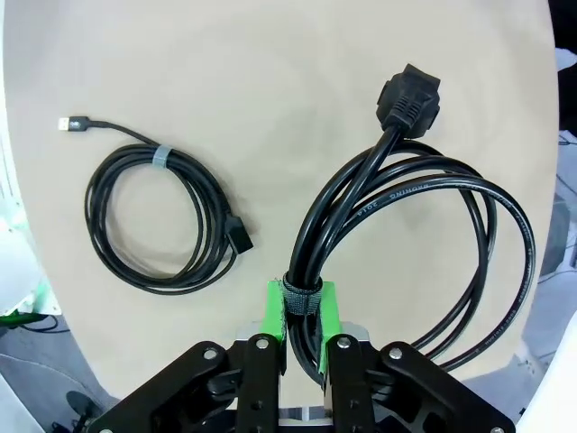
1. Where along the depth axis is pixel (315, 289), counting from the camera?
138 millimetres
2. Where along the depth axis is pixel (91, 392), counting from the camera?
1773 millimetres
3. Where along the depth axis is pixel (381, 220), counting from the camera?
288 millimetres
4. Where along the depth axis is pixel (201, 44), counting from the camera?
236 millimetres
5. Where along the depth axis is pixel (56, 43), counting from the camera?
227 millimetres
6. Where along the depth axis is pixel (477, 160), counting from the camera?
267 millimetres
